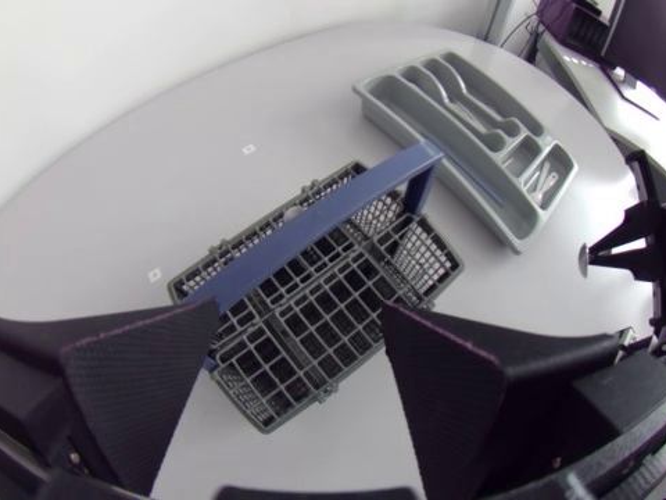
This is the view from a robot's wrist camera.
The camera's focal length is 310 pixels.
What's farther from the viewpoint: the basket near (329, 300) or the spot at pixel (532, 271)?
The spot at pixel (532, 271).
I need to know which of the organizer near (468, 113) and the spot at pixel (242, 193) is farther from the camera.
The organizer near (468, 113).
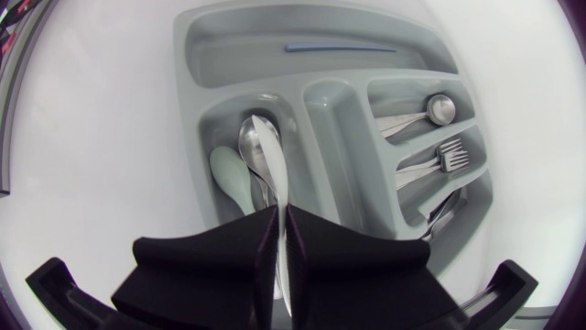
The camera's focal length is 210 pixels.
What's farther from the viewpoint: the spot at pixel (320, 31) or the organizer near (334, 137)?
The spot at pixel (320, 31).
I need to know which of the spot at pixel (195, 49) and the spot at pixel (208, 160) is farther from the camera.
The spot at pixel (195, 49).
